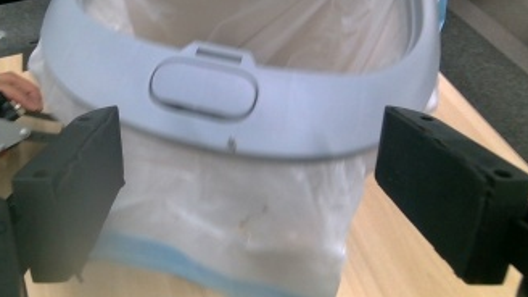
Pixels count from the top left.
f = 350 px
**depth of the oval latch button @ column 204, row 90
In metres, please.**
0.132 meters.

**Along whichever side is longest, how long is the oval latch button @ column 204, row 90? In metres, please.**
0.041 meters.

